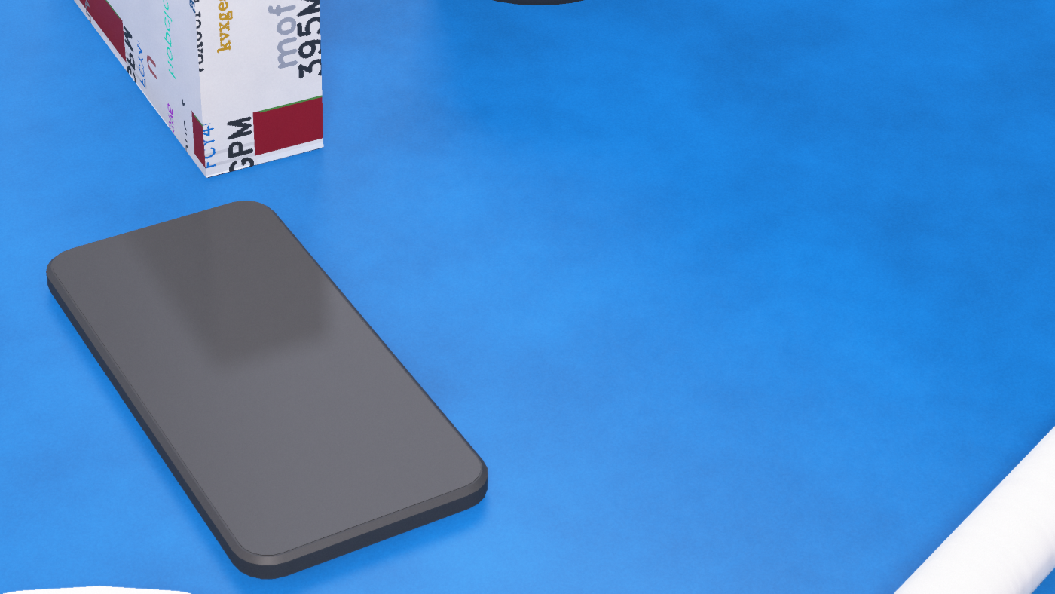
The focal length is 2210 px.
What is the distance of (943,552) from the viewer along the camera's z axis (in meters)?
0.554

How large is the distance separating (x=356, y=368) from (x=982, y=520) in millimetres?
181

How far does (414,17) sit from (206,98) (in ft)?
0.418

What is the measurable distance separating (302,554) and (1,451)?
0.098 meters

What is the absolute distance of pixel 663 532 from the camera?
0.591 metres

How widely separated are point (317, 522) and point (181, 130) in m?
0.196

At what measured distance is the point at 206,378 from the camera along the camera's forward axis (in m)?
0.623

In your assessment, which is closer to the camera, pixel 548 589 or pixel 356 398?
pixel 548 589

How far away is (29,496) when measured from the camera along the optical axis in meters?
0.594

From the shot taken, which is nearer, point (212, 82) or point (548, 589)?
point (548, 589)

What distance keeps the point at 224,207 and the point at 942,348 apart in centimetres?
22.5

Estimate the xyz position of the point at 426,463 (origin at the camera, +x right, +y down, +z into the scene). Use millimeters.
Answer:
(-27, 45, 597)

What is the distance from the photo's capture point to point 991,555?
0.551 metres

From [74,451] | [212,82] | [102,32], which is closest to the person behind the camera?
[74,451]

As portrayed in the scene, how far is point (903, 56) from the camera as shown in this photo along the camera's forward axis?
0.793m

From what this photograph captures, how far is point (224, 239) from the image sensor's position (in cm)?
67.6

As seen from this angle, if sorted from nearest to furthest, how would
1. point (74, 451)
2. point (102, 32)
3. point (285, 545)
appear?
1. point (285, 545)
2. point (74, 451)
3. point (102, 32)

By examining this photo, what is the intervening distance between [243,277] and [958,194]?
0.777ft

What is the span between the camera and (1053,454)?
0.583 meters

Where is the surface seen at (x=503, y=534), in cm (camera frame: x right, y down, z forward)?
(-0.6, 6.3, 58.8)

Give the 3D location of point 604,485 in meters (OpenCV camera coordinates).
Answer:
(0.021, 0.052, 0.605)

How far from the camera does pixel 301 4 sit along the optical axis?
696 mm
